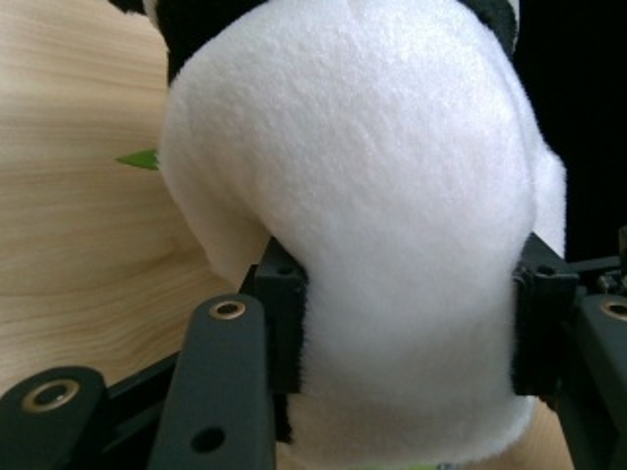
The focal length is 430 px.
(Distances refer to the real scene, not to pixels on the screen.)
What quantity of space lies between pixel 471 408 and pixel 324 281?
0.038m

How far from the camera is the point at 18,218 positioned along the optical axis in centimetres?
18.4

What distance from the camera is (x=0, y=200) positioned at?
18.4cm

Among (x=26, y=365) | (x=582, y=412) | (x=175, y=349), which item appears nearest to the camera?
(x=582, y=412)

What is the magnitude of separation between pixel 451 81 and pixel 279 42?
1.31 inches

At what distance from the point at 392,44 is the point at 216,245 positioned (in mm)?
69

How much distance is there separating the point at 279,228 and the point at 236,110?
2.4cm

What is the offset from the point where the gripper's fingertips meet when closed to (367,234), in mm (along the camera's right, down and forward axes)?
(-11, -2, -34)

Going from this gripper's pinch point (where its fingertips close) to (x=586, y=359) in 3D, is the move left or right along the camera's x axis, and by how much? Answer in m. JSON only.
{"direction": "right", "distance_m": 0.023}

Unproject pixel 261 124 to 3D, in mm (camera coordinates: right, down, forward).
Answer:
(-10, -21, 81)

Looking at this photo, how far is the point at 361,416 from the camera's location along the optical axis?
0.083 m

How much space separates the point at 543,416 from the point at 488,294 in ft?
1.149

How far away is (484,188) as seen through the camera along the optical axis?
0.243 ft

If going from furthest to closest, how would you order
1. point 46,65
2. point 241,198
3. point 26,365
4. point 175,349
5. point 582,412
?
point 46,65, point 175,349, point 26,365, point 241,198, point 582,412

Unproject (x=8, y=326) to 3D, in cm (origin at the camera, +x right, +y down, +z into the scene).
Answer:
(-10.7, 3.2, 16.0)

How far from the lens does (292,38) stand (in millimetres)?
81

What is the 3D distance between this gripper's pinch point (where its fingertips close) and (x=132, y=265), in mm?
138

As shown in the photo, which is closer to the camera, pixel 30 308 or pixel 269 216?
pixel 269 216

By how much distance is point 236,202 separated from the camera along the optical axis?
0.097 meters

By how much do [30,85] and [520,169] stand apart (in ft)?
0.794

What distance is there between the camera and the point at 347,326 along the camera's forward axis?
0.255ft

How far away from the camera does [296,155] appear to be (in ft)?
0.259

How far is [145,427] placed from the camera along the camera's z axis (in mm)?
66

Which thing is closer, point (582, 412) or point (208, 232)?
point (582, 412)

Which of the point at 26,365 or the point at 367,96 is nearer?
the point at 367,96

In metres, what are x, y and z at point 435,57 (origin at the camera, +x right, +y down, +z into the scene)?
(0.022, -0.033, 0.076)

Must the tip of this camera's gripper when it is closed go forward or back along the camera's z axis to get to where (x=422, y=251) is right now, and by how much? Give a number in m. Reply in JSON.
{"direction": "back", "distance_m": 0.036}
